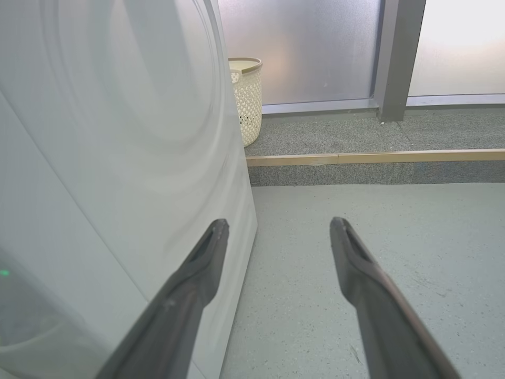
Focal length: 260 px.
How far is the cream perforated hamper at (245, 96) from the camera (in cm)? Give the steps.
True span ≈ 28.2 cm
Endpoints: (245, 57), (245, 146)
Span in pixels = 146 - 57 = 89 px
Distance = focal length * true span / span in pixels = 260 * 28.2 / 89 = 82.4 cm
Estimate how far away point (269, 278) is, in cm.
60.7
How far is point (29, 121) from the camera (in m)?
0.137
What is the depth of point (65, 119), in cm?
15.8
